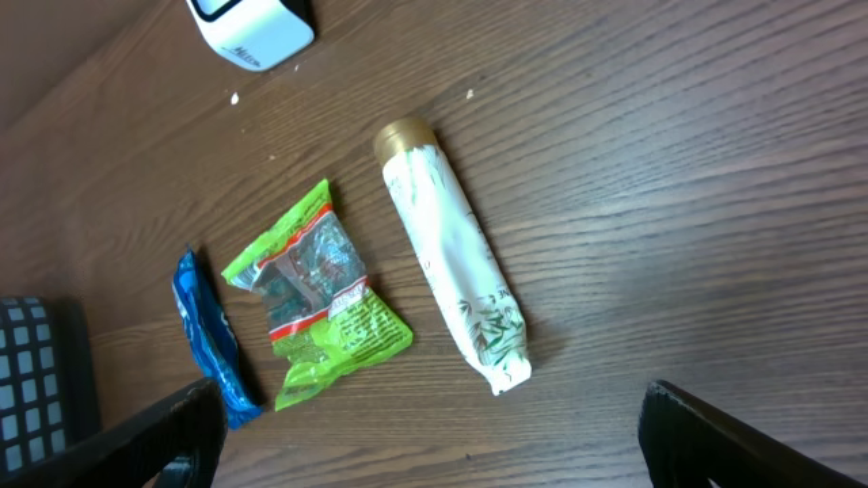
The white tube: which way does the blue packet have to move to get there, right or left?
right

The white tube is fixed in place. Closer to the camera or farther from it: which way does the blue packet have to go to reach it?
closer

